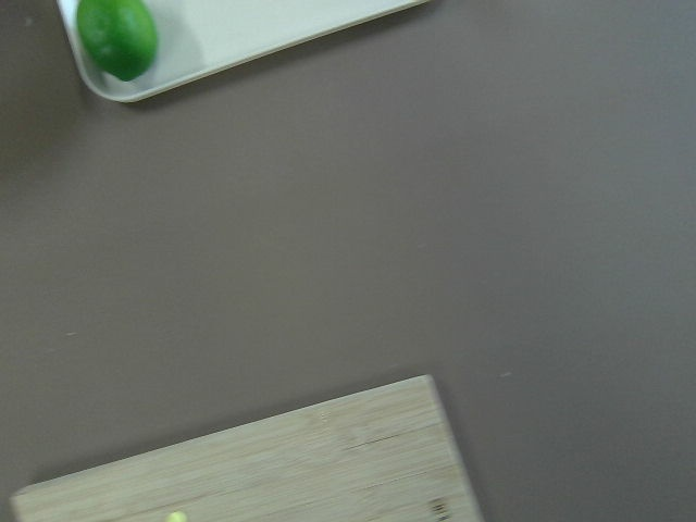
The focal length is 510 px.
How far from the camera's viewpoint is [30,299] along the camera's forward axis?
39.8 cm

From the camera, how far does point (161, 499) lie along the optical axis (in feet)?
1.21

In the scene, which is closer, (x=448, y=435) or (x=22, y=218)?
(x=448, y=435)

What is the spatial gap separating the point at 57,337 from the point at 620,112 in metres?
0.47

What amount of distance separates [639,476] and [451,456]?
0.463ft

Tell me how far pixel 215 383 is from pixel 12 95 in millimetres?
284

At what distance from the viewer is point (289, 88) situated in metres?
0.39

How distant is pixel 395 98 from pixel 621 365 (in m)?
0.26

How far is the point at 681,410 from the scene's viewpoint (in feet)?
1.21

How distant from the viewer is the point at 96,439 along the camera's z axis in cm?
39.1

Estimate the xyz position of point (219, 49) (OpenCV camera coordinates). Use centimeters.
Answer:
(-10.1, -16.7, 39.4)

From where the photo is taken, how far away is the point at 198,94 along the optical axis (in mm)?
398

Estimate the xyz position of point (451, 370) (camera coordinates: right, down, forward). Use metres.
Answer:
(0.077, 0.080, 0.380)

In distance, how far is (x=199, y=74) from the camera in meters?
0.39

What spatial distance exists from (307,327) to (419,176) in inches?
5.66

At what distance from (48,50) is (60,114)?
5.4cm

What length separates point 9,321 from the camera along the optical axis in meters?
0.40

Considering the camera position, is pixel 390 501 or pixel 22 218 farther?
pixel 22 218

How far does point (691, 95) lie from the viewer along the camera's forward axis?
14.89 inches

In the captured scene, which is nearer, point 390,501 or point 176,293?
point 390,501

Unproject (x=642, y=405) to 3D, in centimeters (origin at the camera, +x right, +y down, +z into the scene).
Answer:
(21.6, 10.4, 37.1)
